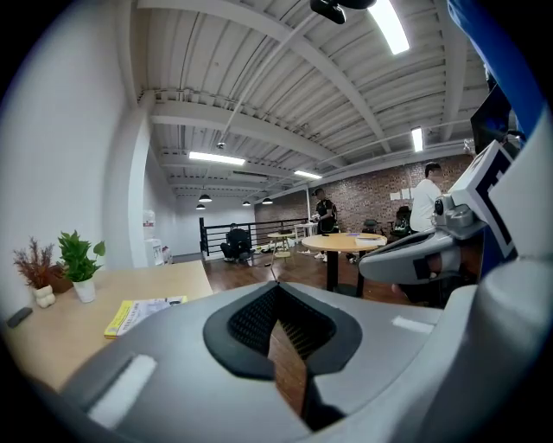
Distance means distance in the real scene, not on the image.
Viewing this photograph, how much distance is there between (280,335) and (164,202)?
455.9cm

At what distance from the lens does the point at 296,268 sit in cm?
261.1

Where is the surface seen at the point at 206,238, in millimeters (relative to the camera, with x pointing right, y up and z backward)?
(-1949, -563, -3491)

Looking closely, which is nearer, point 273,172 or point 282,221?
point 273,172

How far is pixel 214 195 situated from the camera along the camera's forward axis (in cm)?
534.6

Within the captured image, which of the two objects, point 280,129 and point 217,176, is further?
point 217,176

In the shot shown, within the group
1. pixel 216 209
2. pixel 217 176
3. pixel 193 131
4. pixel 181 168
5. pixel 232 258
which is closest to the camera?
pixel 193 131

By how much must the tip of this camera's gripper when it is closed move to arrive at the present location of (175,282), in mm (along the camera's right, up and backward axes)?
(-512, -272, -423)

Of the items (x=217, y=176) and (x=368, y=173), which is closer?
(x=368, y=173)

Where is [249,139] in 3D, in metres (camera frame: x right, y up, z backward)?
(-0.613, 1.914, -2.844)

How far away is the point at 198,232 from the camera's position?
5.109 meters

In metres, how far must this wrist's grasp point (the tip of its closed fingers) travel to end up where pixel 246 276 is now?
2.531

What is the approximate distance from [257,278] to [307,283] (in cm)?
88.9

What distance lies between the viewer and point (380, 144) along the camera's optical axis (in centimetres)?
290.2

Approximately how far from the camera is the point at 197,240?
507.2 centimetres

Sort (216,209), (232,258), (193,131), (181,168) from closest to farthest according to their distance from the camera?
(193,131) < (232,258) < (181,168) < (216,209)

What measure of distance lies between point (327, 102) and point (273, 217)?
4.713m

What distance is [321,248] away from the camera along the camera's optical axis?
1.166 metres

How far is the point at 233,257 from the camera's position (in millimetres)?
3142

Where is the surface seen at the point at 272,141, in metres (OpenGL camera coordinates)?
(-0.042, 1.597, -2.461)

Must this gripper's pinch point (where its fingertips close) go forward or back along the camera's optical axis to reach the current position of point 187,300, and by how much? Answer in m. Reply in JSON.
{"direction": "forward", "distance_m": 0.287}

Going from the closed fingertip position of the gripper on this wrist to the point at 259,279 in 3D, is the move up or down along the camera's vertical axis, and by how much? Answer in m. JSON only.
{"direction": "down", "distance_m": 1.036}

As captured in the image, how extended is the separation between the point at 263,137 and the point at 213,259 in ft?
11.190

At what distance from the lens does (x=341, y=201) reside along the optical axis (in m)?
4.661

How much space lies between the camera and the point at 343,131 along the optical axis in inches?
102.87

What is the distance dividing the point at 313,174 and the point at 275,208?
244.3 centimetres

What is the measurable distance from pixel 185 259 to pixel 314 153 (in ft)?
16.167
